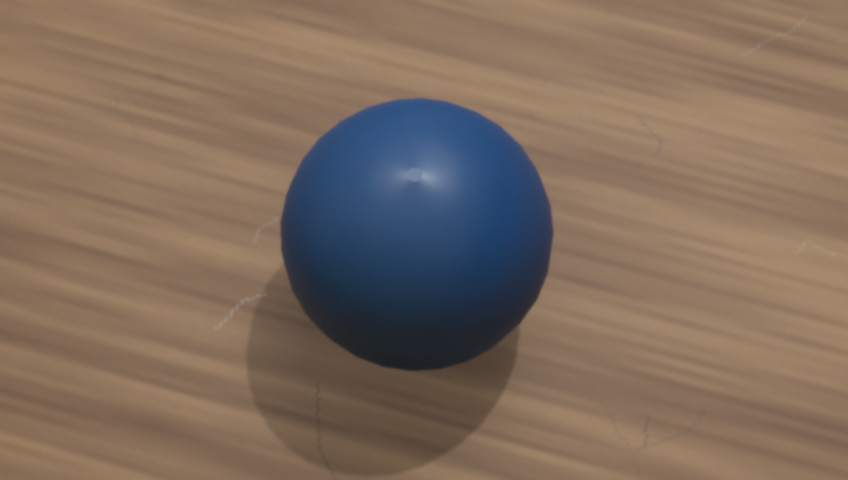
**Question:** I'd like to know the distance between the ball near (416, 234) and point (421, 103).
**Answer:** 3 centimetres.

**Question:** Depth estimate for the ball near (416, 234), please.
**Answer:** 32 centimetres.

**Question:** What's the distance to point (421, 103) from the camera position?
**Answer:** 34 centimetres.

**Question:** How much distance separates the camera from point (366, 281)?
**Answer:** 33 centimetres.

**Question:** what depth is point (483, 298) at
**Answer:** 33 centimetres.

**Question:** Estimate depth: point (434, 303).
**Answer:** 33 centimetres.

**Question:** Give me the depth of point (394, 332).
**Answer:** 33 centimetres.

